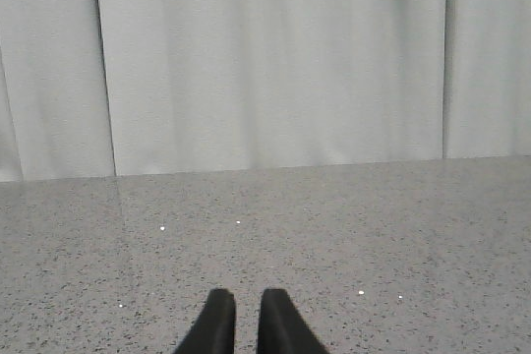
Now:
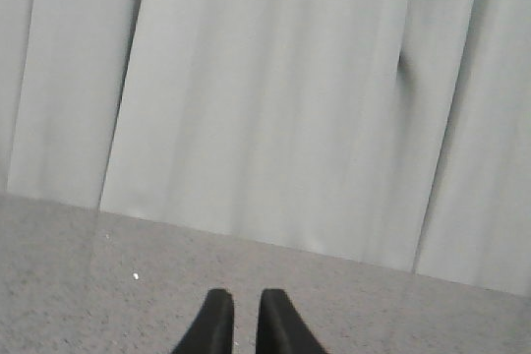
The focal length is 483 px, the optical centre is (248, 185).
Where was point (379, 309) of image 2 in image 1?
[413, 201]
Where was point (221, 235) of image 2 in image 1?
[241, 170]
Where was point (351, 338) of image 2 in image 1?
[388, 235]
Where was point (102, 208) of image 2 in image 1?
[119, 173]
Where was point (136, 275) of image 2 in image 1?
[162, 228]
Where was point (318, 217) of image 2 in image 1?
[333, 128]
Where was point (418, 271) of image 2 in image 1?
[449, 155]
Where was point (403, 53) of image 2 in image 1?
out of view
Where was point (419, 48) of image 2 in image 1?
out of view
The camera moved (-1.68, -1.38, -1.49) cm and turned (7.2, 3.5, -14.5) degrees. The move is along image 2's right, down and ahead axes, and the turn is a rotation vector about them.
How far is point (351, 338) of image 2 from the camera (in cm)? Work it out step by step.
Match in image 1: (388, 235)
Lens distortion: small
With the camera's turn undone = (388, 235) rotated by (-7.2, -3.5, 14.5) degrees = (335, 326)
Disparity in x = 335 − 351 = -16 px
Pixels from centre = 335 − 248 = 87 px
Depth = (focal length × move right − pixels from centre × move ahead) ÷ disparity = (483 × (-1.68) − 87 × (-1.49)) ÷ (-16) = (-811.44 − (-129.63)) ÷ (-16) = -681.81 ÷ (-16) = 42.6 cm
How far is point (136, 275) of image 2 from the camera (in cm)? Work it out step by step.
Match in image 1: (162, 228)
Lens distortion: small
With the camera's turn undone = (162, 228) rotated by (-7.2, -3.5, 14.5) degrees = (114, 263)
Disparity in x = 114 − 136 = -22 px
Pixels from centre = 114 − 248 = -134 px
Depth = (focal length × move right − pixels from centre × move ahead) ÷ disparity = (483 × (-1.68) − (-134) × (-1.49)) ÷ (-22) = (-811.44 − 199.66) ÷ (-22) = -1011.1 ÷ (-22) = 46.0 cm
